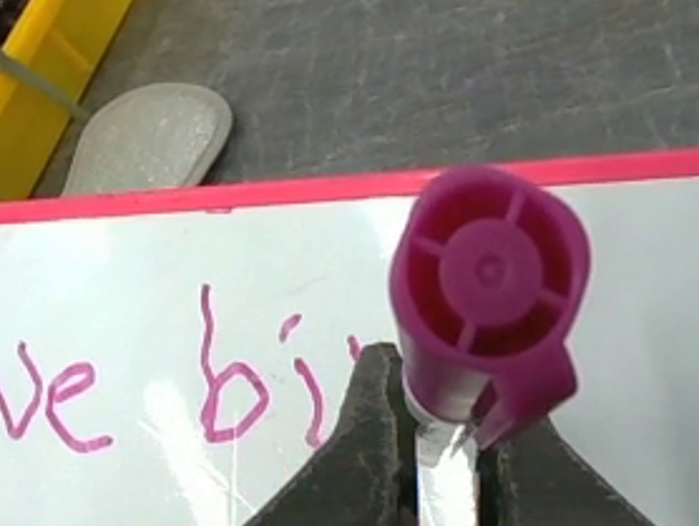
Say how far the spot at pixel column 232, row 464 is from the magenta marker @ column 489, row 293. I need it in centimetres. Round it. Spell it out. nineteen centimetres
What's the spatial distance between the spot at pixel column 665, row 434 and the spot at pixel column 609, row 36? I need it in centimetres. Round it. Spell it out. thirty centimetres
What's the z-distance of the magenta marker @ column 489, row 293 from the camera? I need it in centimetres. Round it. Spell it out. six centimetres
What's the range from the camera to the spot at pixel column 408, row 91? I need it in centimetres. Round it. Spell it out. forty-nine centimetres
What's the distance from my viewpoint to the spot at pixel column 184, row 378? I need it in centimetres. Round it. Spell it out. twenty-five centimetres
